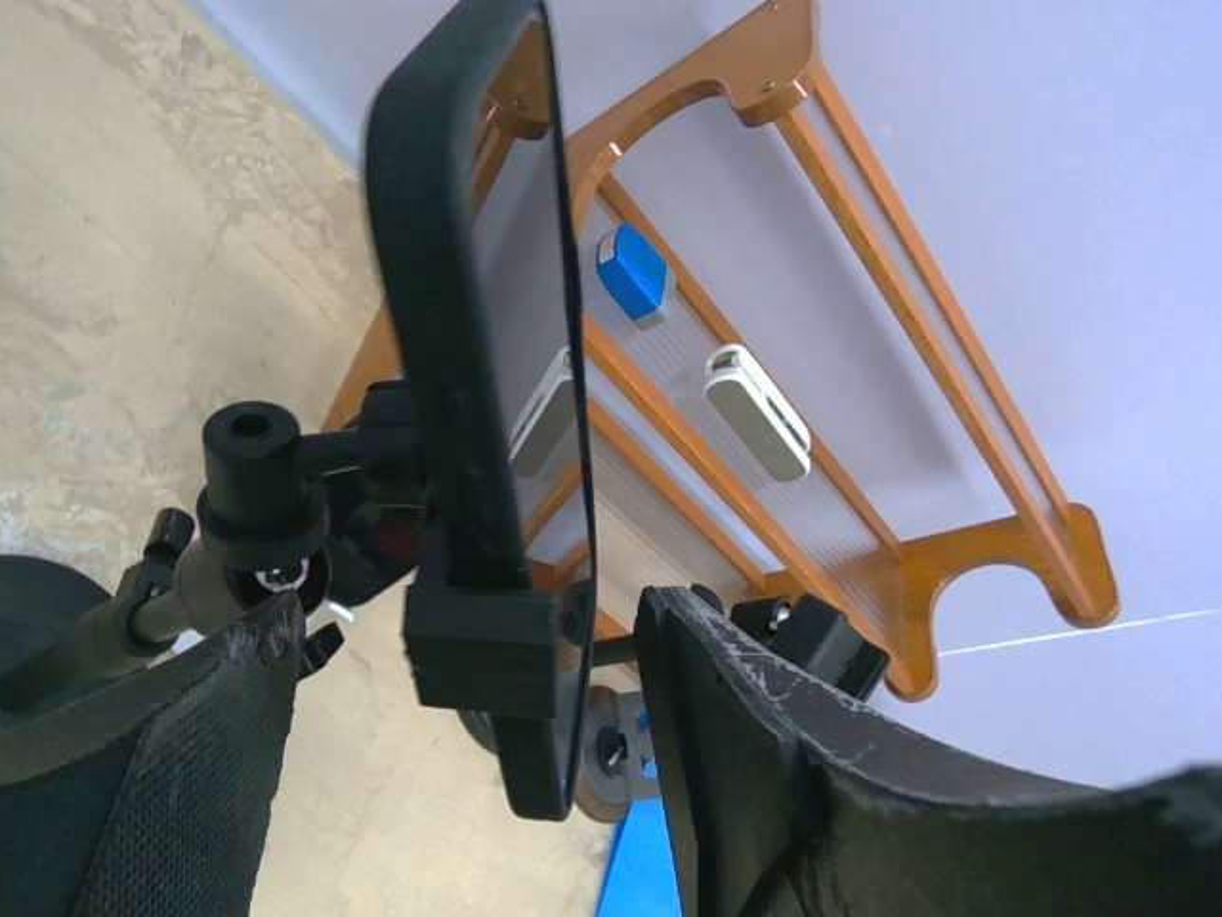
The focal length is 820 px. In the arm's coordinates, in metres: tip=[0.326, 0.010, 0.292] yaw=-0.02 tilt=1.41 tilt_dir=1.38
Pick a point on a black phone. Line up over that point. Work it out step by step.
Black phone: at (464, 128)
Spot straight below the gripper: (486, 605)
Offset right in the picture ≈ -0.061 m
Offset up in the picture ≈ 0.021 m
Picture right, in the arm's axes = (cos(yaw), sin(yaw)) = (cos(-0.02), sin(-0.02)) = (1.000, -0.020)
Picture up, in the arm's axes = (-sin(yaw), cos(yaw)) = (0.020, 1.000)
Move = offset right * picture right + offset up * picture up = -0.061 * (1.000, -0.020) + 0.021 * (0.020, 1.000) = (-0.061, 0.022) m
Goal = tip + move = (0.326, 0.010) + (-0.061, 0.022) = (0.265, 0.032) m
Length of the move = sqrt((-0.061)^2 + 0.022^2) = 0.065 m
Lined up already (within 0.02 m)? 0.065 >= 0.02, so no
